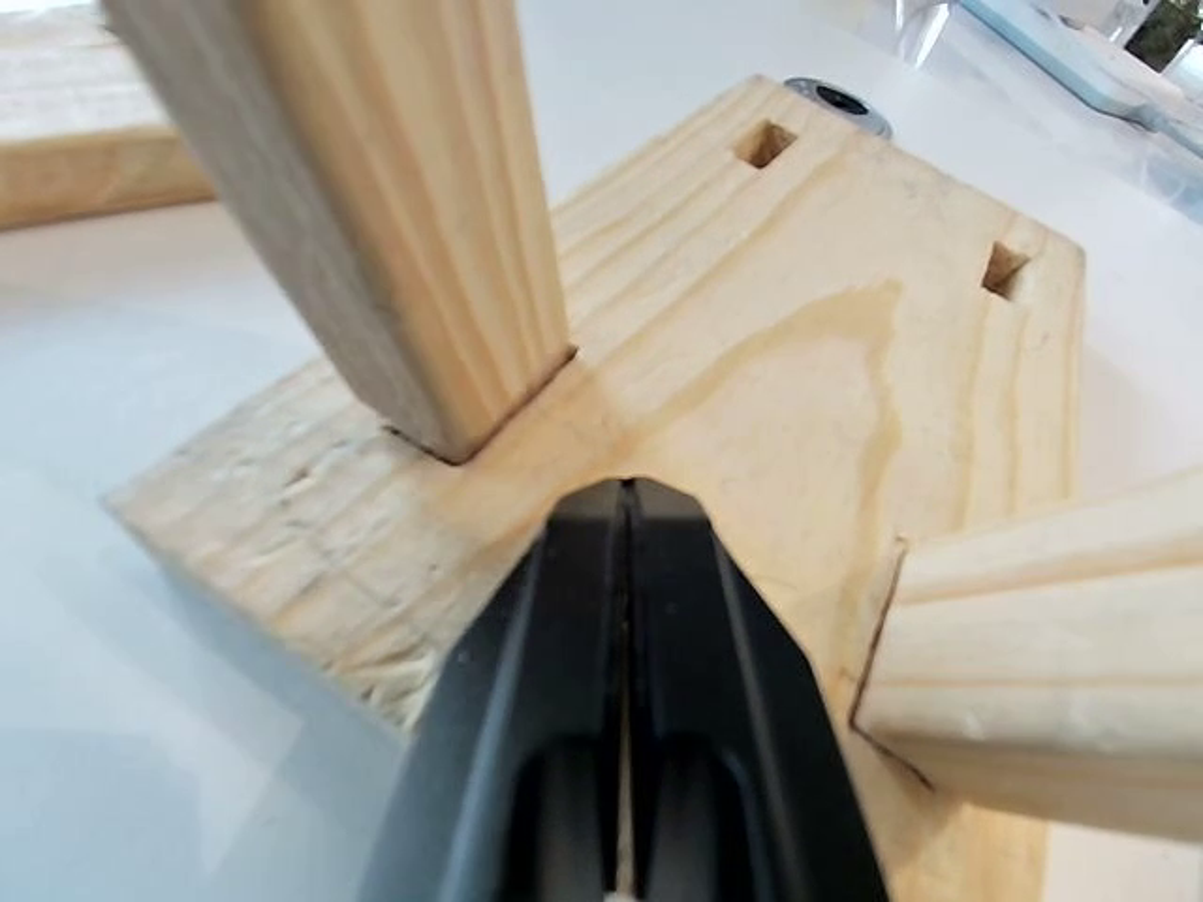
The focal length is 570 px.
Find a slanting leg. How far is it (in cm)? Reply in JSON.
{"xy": [361, 132], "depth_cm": 6.2}
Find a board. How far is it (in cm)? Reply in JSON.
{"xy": [829, 339], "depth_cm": 14.0}
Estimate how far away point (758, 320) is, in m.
0.14
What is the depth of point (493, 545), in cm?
9.7
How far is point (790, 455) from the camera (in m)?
0.12
